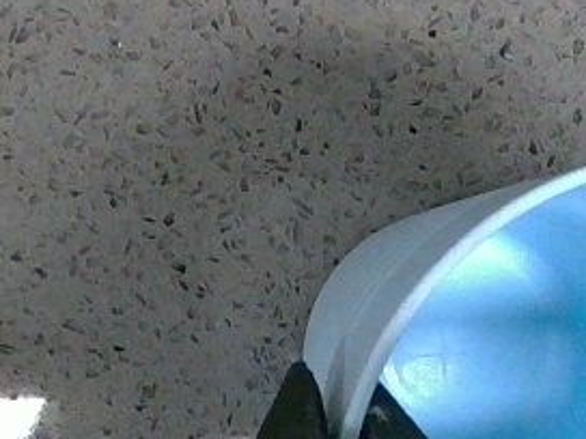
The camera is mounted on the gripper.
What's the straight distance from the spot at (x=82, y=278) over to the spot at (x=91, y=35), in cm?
Around 4.6 centimeters.
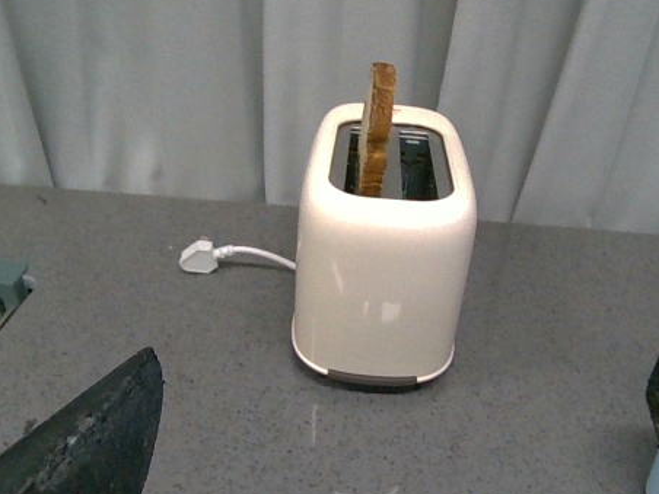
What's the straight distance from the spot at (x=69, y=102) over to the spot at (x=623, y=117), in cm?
Around 63.2 centimeters.
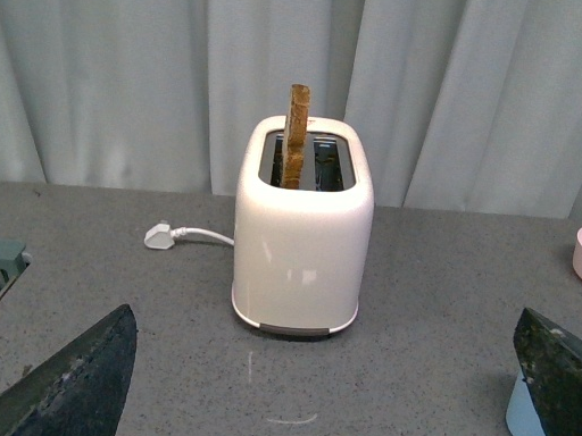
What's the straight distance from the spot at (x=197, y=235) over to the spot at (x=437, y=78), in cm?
Around 39.2 centimeters.
